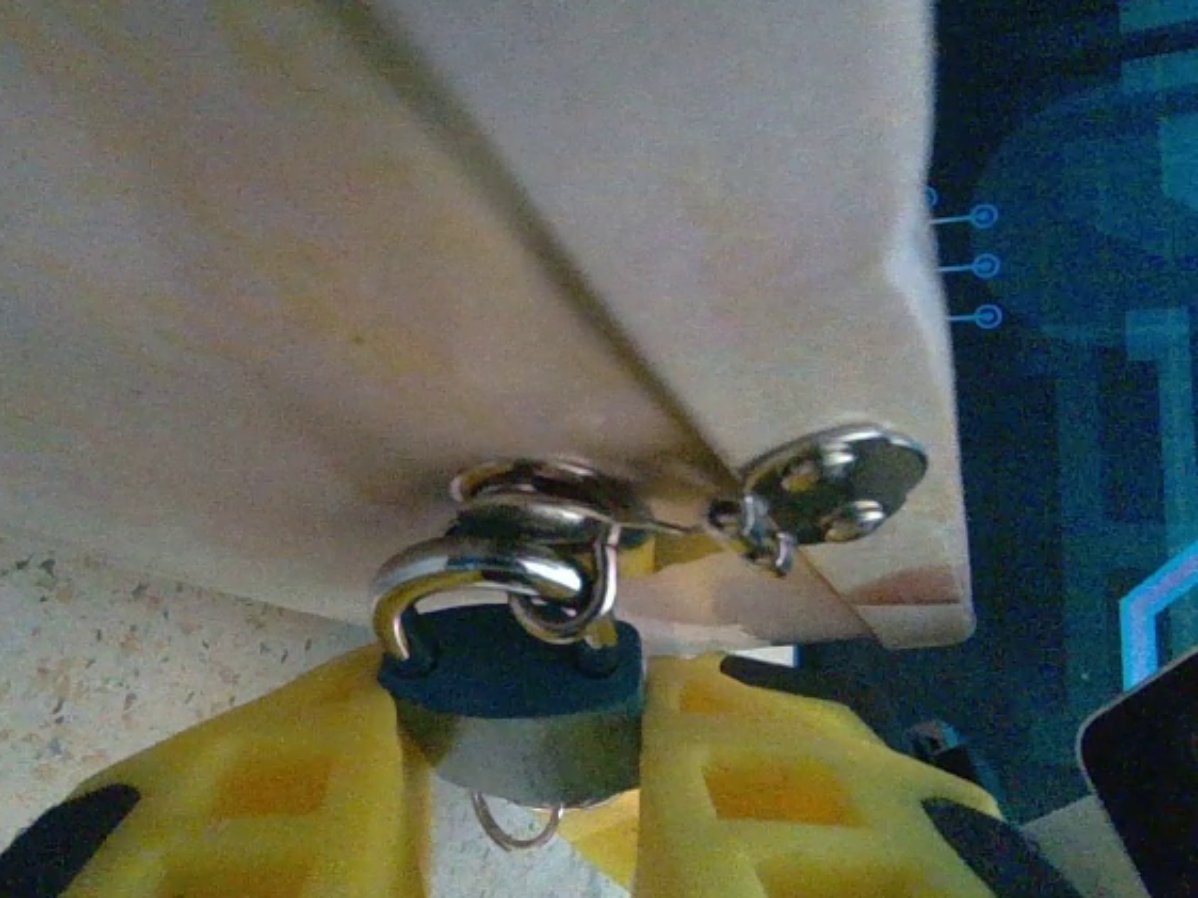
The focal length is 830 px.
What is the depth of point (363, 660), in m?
0.085
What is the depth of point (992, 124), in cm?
60.0
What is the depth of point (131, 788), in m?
0.062
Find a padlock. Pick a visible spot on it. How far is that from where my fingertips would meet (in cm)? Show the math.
Where the fingertips would meet: pixel (527, 702), depth ≈ 9.3 cm
Padlock: pixel (519, 717), depth ≈ 7.3 cm
Ahead = object depth - fingertip depth = 7.3 - 9.3 = -2.0 cm
Right of the fingertips ≈ -0.1 cm
Down from the fingertips ≈ -0.6 cm
Total distance = √(ahead² + right² + down²) = √((-2.0)² + (-0.1)² + (-0.6)²) = 2.1 cm
